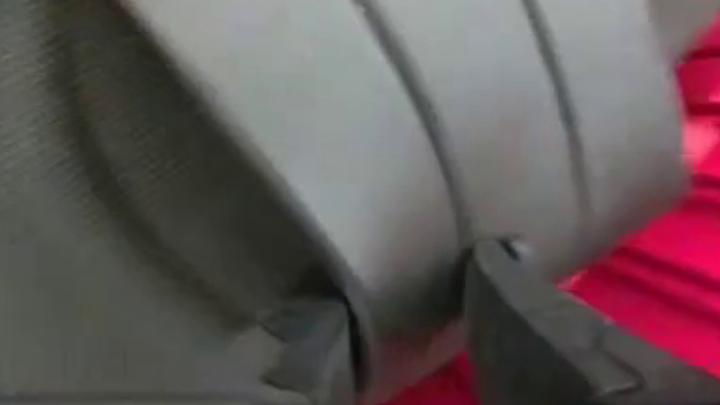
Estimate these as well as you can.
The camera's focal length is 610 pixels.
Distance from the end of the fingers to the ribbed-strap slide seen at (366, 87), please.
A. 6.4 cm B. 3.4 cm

B. 3.4 cm

